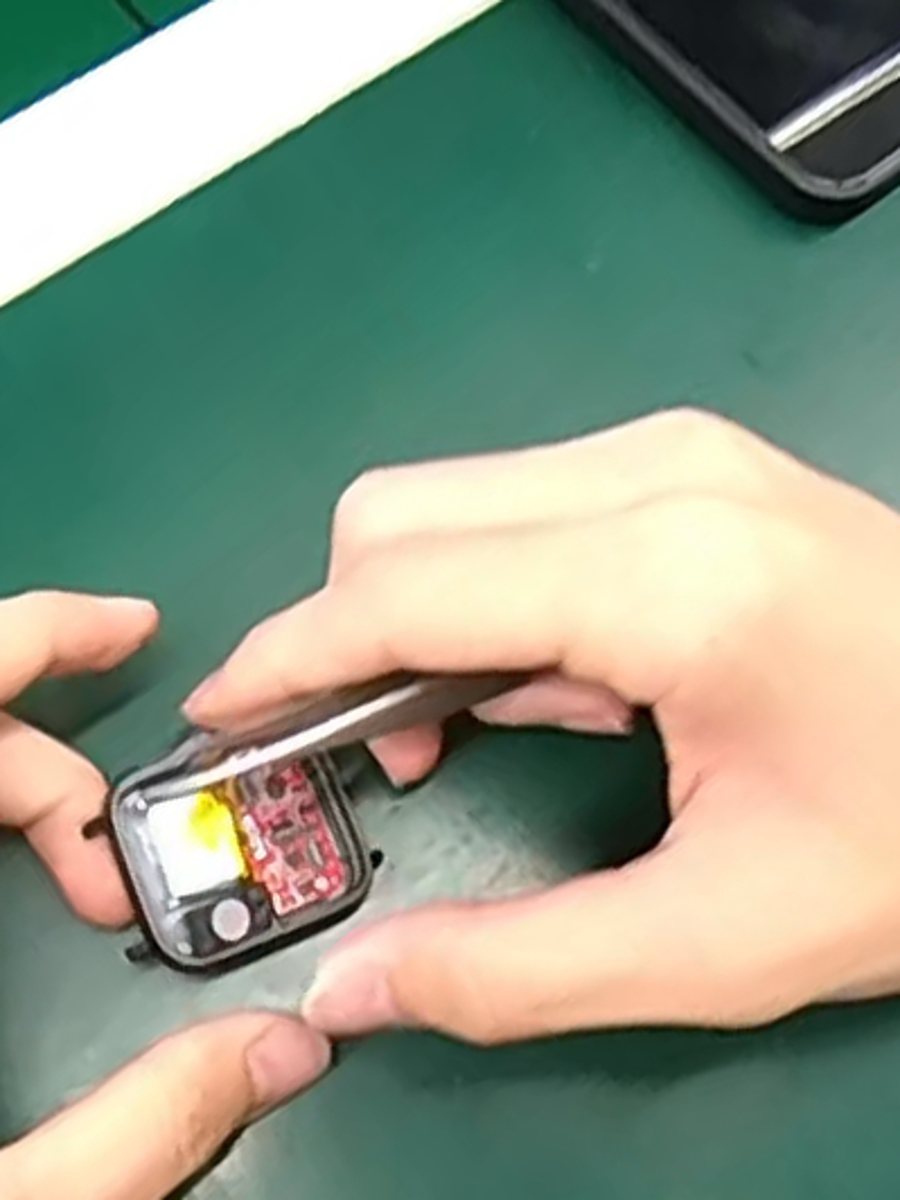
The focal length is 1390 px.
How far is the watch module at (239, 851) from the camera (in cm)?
25.2
